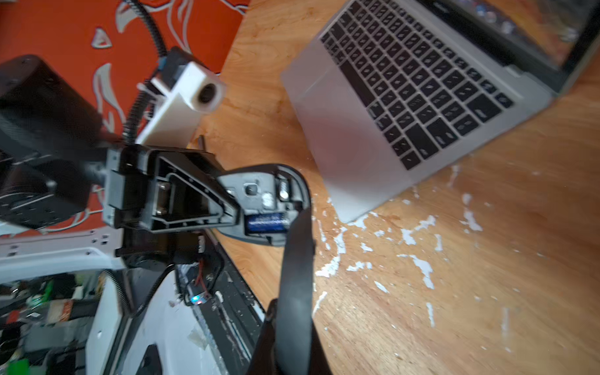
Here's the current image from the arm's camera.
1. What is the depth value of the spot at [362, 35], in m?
Looks like 0.327 meters.
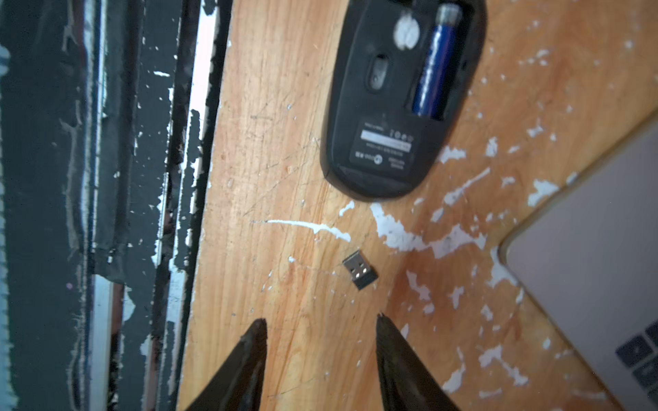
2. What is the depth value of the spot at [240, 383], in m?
Looks like 0.071 meters.
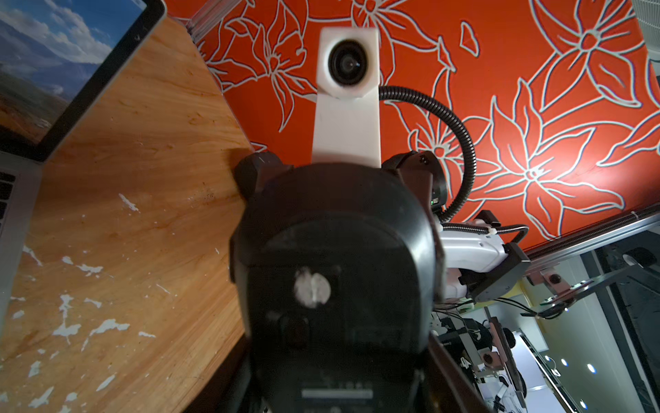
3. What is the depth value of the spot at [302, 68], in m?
Looks like 0.674 meters.
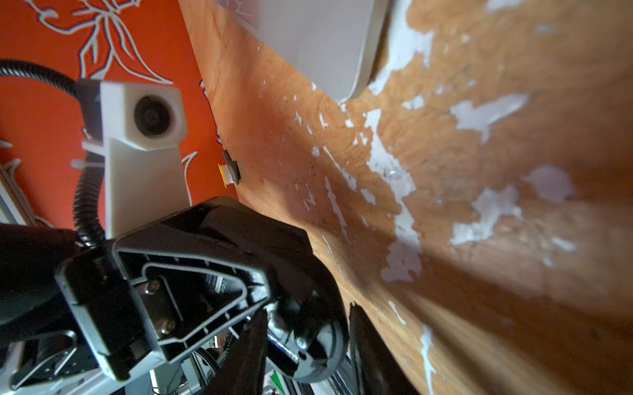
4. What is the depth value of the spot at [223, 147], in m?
Looks like 0.614 meters.
